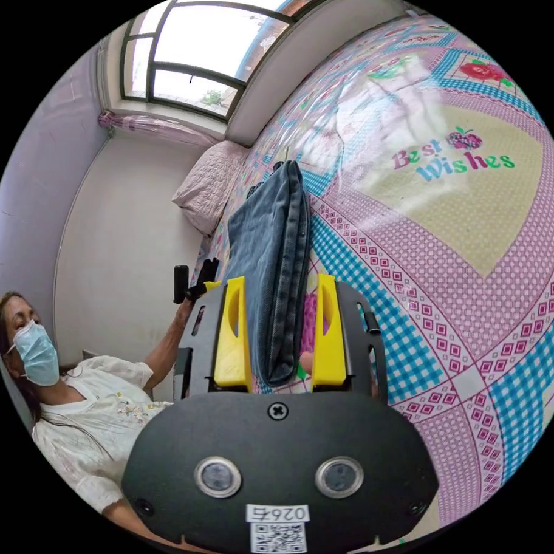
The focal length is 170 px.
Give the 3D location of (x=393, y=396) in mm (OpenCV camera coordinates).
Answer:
(95, 97, 99)

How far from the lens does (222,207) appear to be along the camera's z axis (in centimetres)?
174.1

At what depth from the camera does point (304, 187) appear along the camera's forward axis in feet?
0.929

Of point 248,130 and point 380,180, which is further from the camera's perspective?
point 248,130

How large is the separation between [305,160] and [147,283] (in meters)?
2.322

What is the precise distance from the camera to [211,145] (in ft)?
5.657

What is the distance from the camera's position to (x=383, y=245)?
0.151 meters

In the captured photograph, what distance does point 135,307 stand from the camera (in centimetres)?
178.4

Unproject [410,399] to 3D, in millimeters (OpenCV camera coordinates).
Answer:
(103, 93, 85)

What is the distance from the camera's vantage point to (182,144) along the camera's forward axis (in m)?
1.720

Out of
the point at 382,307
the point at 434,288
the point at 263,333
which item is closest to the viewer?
the point at 434,288

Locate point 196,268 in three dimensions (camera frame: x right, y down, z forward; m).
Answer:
(-1.072, -0.115, 2.150)

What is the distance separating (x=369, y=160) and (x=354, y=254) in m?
0.149

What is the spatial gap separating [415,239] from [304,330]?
168mm

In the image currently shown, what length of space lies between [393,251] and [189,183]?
2.092 m

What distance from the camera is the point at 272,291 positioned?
0.727 feet

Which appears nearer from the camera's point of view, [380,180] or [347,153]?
[380,180]

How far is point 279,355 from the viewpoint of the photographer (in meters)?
0.210

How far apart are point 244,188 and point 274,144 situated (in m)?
0.381

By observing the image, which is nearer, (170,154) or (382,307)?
(382,307)

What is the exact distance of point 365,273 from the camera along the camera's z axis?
0.162m

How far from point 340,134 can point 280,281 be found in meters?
0.330

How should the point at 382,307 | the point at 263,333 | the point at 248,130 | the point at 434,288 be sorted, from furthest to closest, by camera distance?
the point at 248,130 > the point at 263,333 > the point at 382,307 > the point at 434,288
